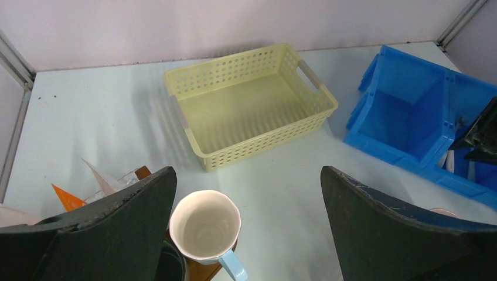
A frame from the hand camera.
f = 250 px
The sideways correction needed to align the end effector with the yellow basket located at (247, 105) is 4 mm left.
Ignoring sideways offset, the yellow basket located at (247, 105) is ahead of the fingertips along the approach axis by 353 mm.
